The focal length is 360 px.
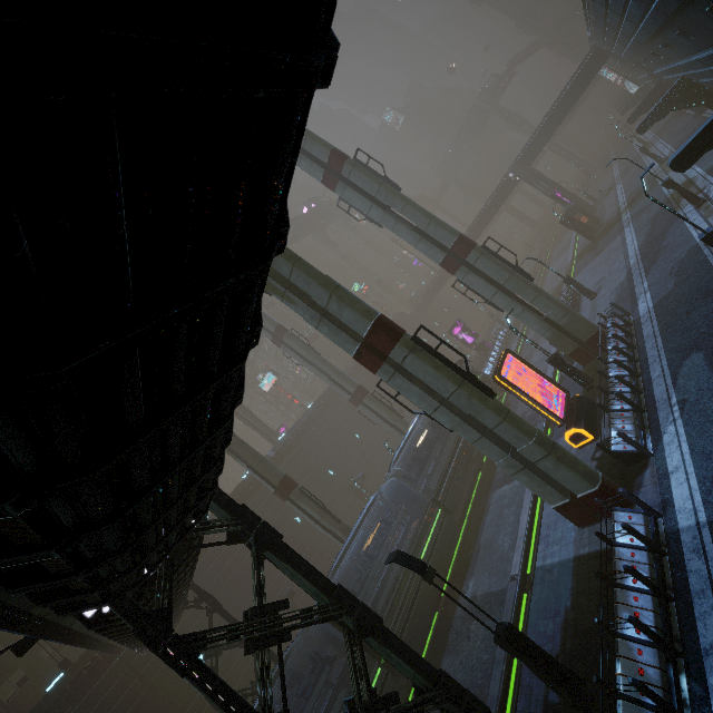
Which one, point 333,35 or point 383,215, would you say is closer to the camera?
point 333,35

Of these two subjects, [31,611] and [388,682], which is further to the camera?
[388,682]

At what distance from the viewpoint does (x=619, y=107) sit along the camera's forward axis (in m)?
55.9

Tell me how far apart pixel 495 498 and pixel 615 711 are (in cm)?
1408

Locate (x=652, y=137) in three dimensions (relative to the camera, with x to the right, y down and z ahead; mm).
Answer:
(37310, -27614, 44969)

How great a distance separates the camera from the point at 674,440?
11.6m

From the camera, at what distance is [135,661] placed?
82.1ft

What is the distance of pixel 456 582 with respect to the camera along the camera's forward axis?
64.5 feet

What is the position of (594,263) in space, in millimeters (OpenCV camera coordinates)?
(21162, -8277, 31719)

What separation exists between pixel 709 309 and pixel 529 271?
5011 cm

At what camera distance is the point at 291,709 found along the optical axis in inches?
604

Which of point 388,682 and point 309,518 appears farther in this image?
point 309,518

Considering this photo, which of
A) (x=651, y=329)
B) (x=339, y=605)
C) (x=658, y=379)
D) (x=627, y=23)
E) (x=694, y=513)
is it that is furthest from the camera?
(x=627, y=23)

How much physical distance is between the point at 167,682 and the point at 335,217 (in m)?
75.6

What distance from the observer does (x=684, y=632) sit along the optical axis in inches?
315

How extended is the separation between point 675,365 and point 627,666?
431 inches

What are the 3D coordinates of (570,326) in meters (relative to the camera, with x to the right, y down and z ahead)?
(11.78, -1.62, 19.58)

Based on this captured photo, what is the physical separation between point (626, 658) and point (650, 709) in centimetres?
88

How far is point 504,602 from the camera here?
1536 centimetres

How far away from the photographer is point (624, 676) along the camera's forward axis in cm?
779

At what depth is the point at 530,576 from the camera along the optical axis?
48.1 ft

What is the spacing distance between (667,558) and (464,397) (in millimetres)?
6577

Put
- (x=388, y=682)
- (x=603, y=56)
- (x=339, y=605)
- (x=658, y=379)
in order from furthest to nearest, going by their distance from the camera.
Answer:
(x=603, y=56) > (x=388, y=682) > (x=658, y=379) > (x=339, y=605)
